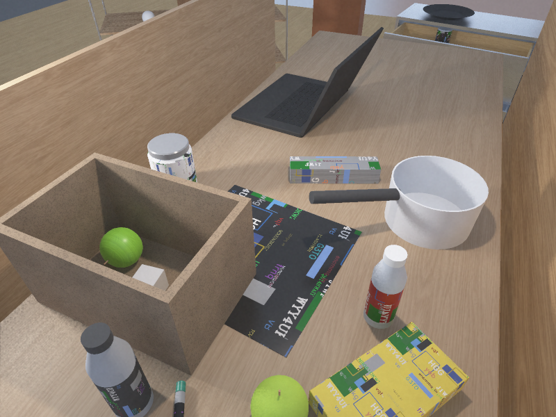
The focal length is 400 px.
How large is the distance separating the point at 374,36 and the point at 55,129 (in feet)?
2.652

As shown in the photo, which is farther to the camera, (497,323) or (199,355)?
(497,323)

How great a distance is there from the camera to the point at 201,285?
1.655 ft

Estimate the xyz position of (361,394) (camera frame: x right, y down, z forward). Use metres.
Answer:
(0.105, 0.234, 0.497)

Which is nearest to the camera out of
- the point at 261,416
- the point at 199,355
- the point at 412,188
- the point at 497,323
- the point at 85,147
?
the point at 261,416

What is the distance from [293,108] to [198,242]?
1.922 feet

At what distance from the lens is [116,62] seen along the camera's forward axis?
3.201 feet

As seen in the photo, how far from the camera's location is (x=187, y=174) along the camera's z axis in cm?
81.9

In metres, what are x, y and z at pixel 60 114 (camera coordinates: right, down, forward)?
(-0.477, -0.206, 0.867)

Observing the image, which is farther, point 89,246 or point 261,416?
point 89,246

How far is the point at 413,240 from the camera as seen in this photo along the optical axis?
0.734 meters

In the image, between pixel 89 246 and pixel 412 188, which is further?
pixel 412 188

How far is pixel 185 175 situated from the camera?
2.674 ft

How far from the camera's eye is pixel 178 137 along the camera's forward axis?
81.6 centimetres

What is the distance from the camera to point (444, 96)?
1.201m

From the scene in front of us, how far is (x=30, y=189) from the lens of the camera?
84.8 cm

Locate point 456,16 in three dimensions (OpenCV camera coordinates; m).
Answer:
(0.867, -0.935, 1.924)

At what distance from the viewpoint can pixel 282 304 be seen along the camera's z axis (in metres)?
0.641

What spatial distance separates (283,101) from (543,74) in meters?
0.780

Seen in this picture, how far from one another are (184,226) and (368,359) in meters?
0.357

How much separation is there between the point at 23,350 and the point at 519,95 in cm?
164.8

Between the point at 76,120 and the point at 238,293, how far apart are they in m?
0.592

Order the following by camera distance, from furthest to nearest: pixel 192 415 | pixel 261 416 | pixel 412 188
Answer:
pixel 412 188, pixel 192 415, pixel 261 416
